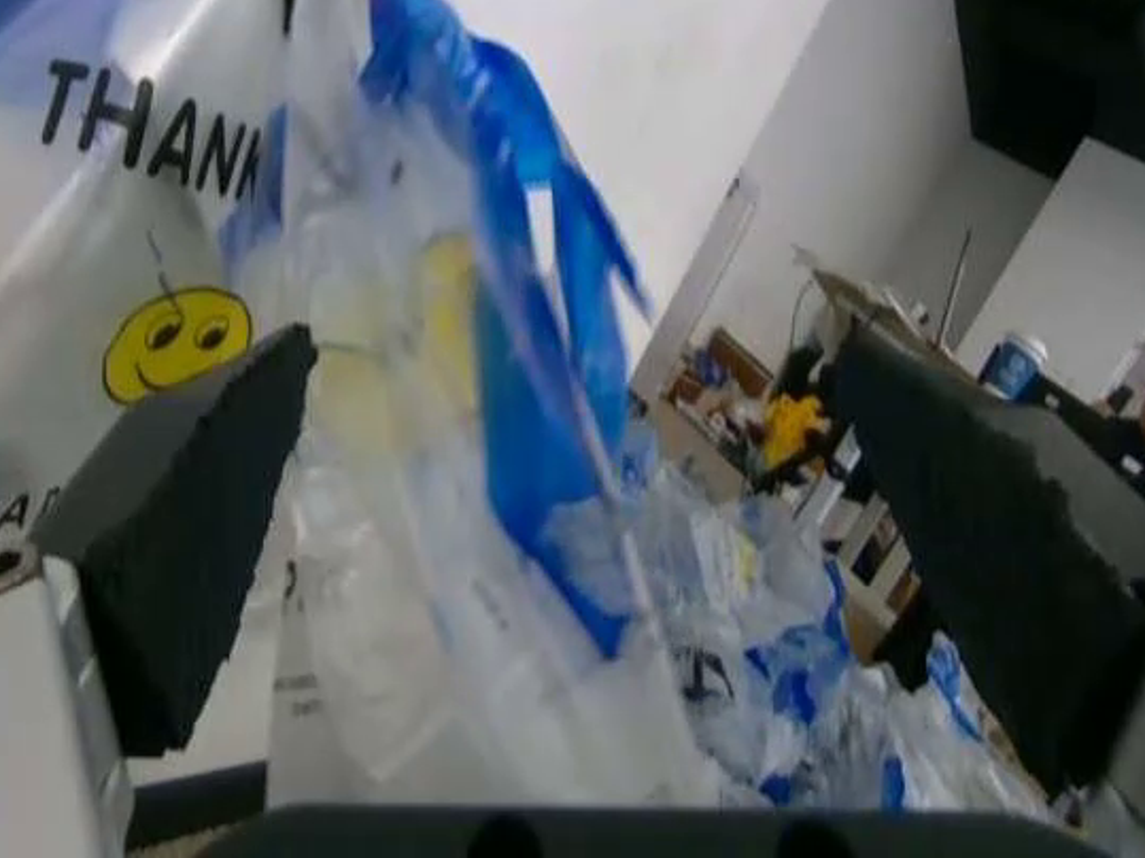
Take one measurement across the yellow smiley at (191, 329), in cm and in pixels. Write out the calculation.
True span ≈ 7.7 cm
Endpoints: (105, 371), (243, 305)
Apparent span = √((243 − 105)² + (371 − 305)²) = 153 px
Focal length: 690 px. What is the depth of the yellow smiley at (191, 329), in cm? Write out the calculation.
Distance from the camera = focal length × true span / apparent span = 690 × 7.7 / 153 = 34.7 cm
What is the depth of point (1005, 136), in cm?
520.9
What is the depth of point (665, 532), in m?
1.07
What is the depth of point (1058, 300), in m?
4.69
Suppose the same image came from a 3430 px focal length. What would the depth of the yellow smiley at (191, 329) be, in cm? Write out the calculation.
Distance from the camera = focal length × true span / apparent span = 3430 × 7.7 / 153 = 172.6 cm
